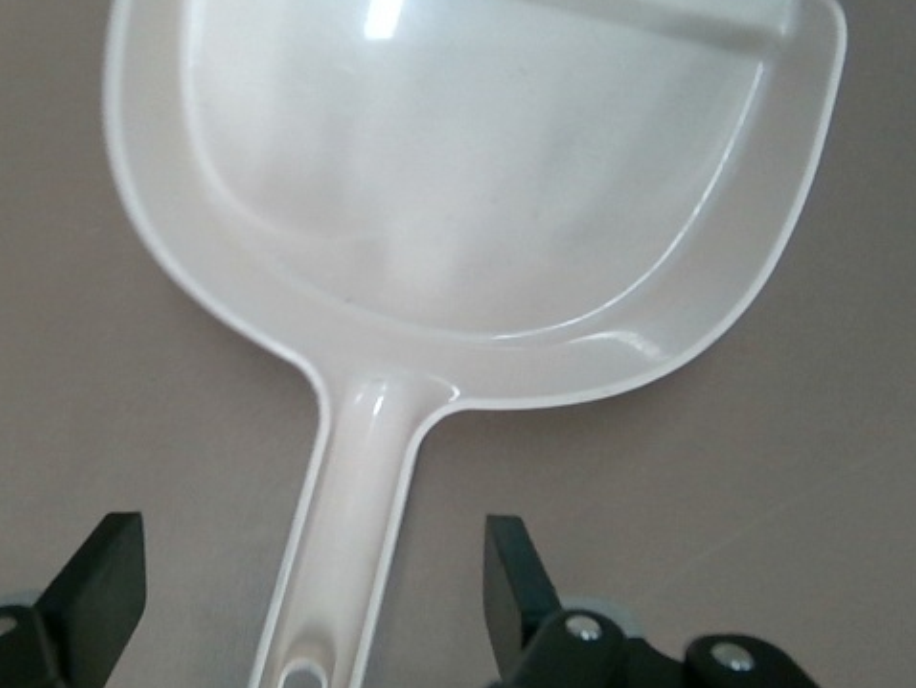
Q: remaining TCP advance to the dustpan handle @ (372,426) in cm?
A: Roughly 8.1cm
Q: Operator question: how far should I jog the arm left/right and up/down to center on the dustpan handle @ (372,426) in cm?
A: Right: 1.5cm and up: 1.0cm
